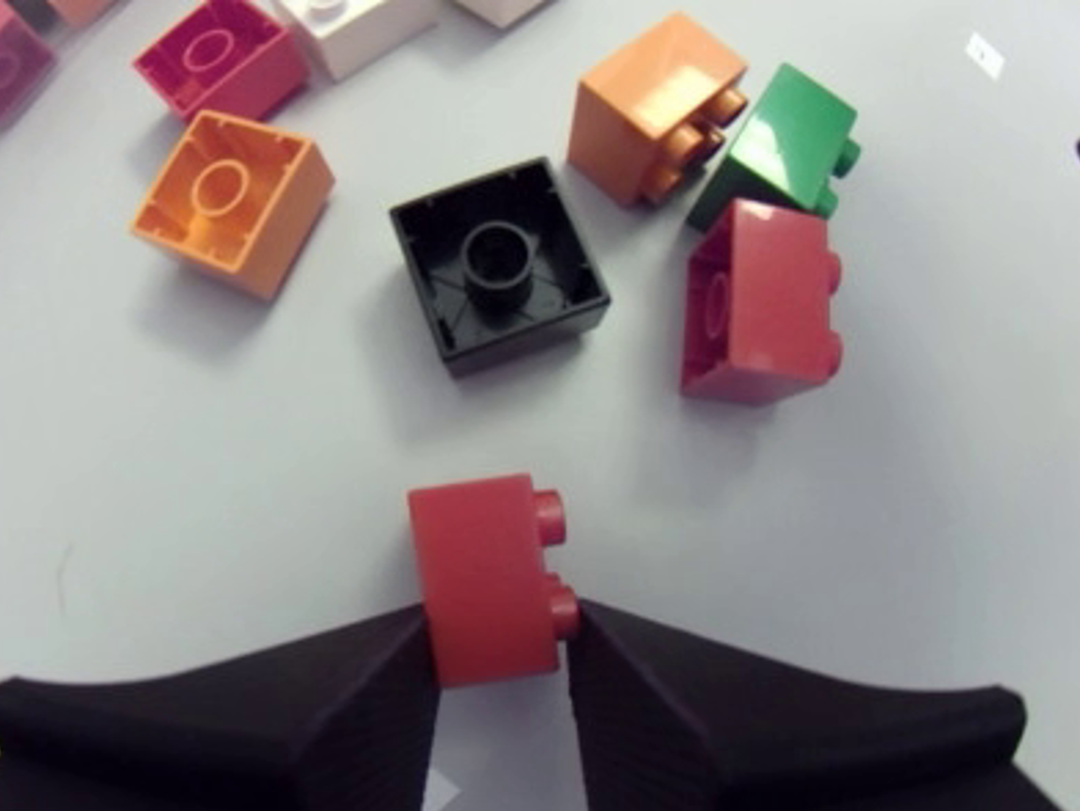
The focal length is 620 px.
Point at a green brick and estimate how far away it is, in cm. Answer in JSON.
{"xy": [790, 144], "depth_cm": 9.9}
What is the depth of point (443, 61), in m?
0.134
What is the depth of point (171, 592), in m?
0.126
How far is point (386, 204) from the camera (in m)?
0.131
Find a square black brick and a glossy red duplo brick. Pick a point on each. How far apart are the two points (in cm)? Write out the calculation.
Square black brick: pixel (501, 262), depth: about 11.6 cm
Glossy red duplo brick: pixel (487, 573), depth: about 9.2 cm
Offset across the image: about 5.5 cm
Depth offset = 11.6 - 9.2 = 2.4 cm
Distance = sqrt(offset across the image^2 + depth offset^2) = sqrt(5.5^2 + 2.4^2) = 6.0 cm
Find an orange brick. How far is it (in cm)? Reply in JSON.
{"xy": [655, 103], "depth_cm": 10.0}
